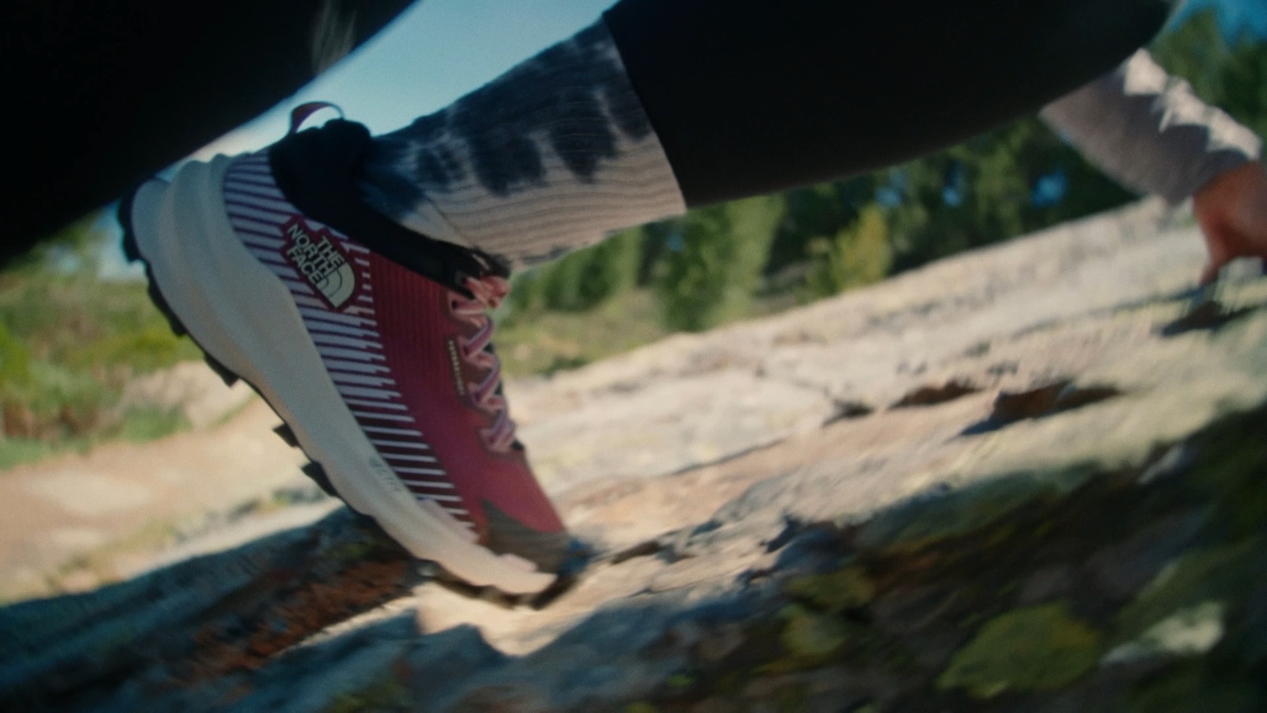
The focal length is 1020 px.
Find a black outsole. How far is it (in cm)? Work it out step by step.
Location: (314, 467)
Opposite edges: (117, 216), (538, 608)
Apparent size = √((538 - 117)² + (608 - 216)²) = 575 px
Physical size ≈ 27.8 cm
Depth = focal length · physical size / apparent size = 1020 · 27.8 / 575 = 49.3 cm
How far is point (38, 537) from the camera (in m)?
0.572
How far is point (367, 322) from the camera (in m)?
0.494
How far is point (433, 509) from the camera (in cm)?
48.9
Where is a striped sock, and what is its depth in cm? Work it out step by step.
Location: (530, 160)
Opposite edges: (367, 196), (654, 132)
Apparent size = √((654 - 367)² + (196 - 132)²) = 294 px
Physical size ≈ 12.8 cm
Depth = focal length · physical size / apparent size = 1020 · 12.8 / 294 = 44.4 cm
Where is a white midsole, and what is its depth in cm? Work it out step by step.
Location: (288, 366)
Opposite edges: (143, 187), (504, 590)
Apparent size = √((504 - 143)² + (590 - 187)²) = 541 px
Physical size ≈ 25.4 cm
Depth = focal length · physical size / apparent size = 1020 · 25.4 / 541 = 47.9 cm
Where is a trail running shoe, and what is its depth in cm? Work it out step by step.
Location: (356, 346)
Opposite edges: (200, 164), (550, 582)
Apparent size = √((550 - 200)² + (582 - 164)²) = 545 px
Physical size ≈ 26.0 cm
Depth = focal length · physical size / apparent size = 1020 · 26.0 / 545 = 48.7 cm
